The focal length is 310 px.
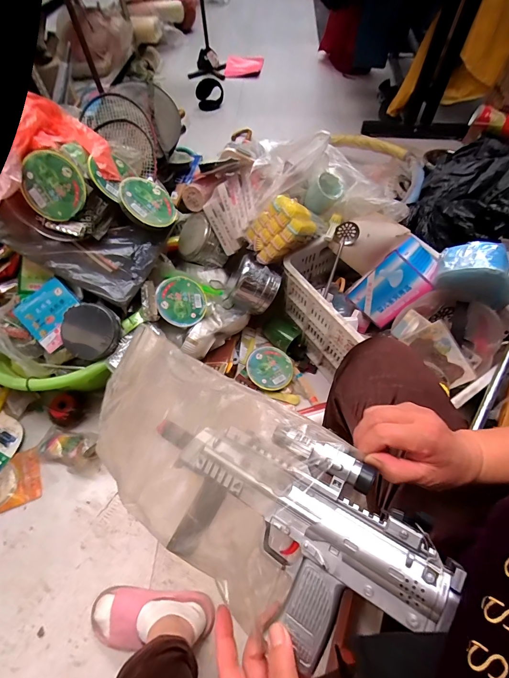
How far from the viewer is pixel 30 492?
0.80 metres

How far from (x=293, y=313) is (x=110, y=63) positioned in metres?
1.71

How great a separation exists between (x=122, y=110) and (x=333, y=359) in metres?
0.86

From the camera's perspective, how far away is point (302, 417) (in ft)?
1.09

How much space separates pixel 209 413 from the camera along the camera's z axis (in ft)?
1.20

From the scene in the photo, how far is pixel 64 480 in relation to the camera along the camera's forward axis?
31.73 inches

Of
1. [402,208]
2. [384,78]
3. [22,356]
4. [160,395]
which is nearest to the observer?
[160,395]

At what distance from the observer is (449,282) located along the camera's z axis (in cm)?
66.9

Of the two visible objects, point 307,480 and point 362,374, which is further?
point 362,374

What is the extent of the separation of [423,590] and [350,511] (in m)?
0.07

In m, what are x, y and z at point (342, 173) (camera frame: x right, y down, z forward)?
(0.262, -0.491, 0.933)

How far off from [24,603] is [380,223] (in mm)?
1245

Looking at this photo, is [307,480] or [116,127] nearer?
[307,480]

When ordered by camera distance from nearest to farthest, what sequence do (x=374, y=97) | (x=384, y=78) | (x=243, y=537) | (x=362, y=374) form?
(x=243, y=537), (x=362, y=374), (x=384, y=78), (x=374, y=97)

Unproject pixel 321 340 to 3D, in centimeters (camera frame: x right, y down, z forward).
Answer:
(19.0, 0.5, 88.9)

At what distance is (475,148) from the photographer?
1.05 m

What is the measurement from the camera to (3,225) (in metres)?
0.70

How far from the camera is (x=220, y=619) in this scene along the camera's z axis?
29.5 centimetres

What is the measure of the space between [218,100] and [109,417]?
1.89 meters

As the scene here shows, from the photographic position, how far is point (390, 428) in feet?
0.96

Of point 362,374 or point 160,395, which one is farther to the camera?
point 362,374

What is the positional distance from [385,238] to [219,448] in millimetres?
778

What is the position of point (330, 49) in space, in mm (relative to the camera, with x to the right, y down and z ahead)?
(446, -1705, 1848)
